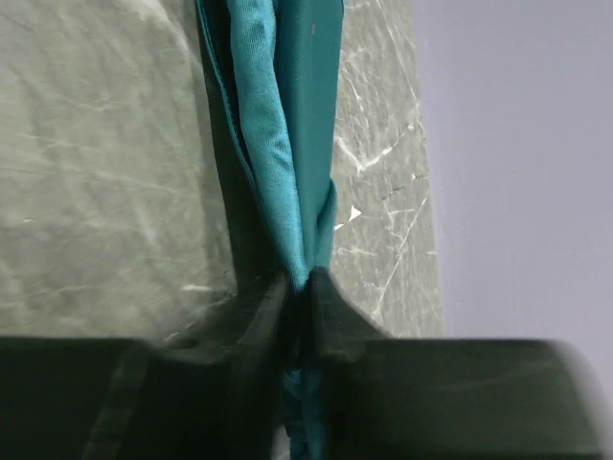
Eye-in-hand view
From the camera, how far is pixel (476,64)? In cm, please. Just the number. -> 48.2
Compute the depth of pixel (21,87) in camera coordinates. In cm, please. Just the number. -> 9.3
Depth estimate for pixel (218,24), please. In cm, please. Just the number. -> 15.3
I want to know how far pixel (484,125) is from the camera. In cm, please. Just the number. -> 49.5
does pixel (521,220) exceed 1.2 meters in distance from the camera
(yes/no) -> no
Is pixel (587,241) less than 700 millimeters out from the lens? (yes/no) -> yes
